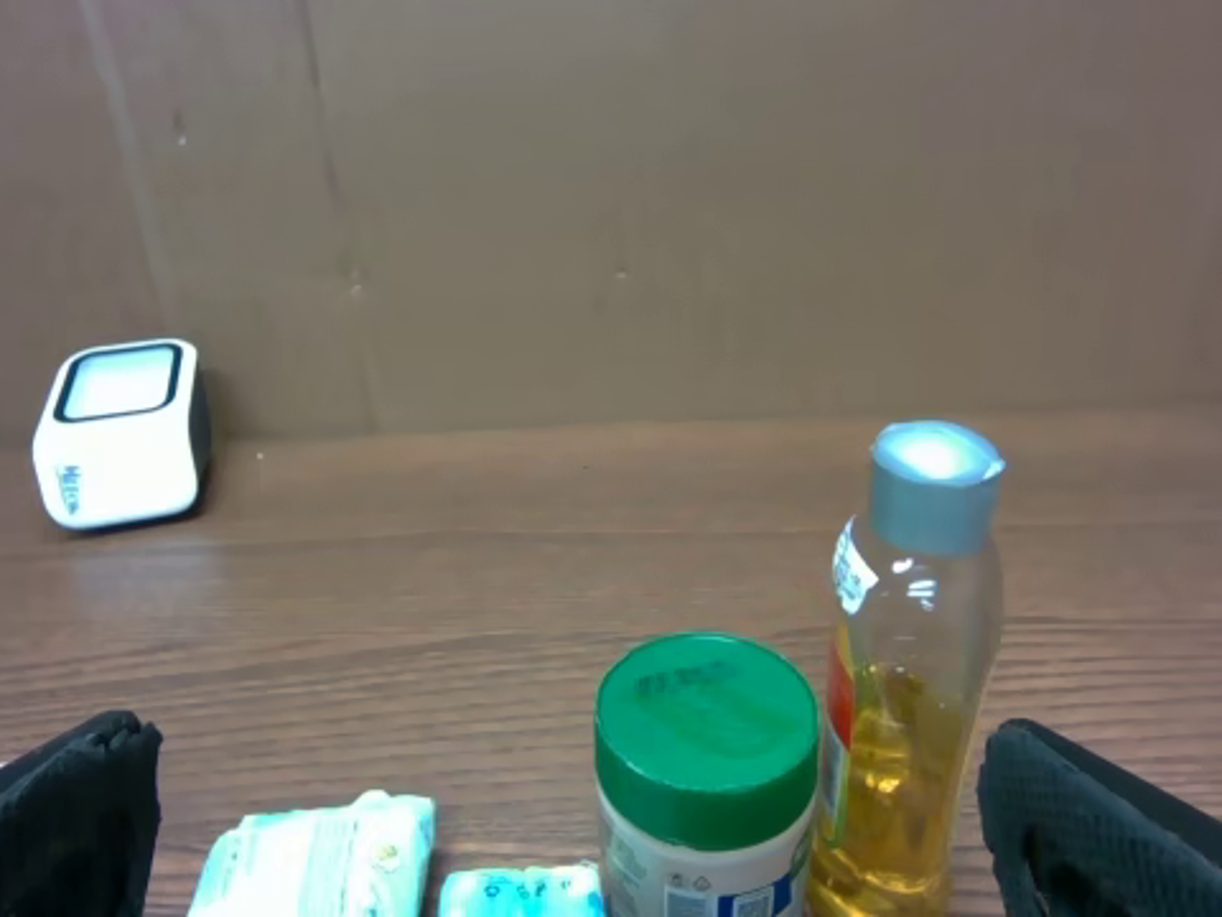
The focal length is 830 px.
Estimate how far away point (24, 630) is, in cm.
43.1
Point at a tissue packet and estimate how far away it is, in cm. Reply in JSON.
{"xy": [319, 862], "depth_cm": 25.7}
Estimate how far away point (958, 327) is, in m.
0.60
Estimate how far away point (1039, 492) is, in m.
0.51
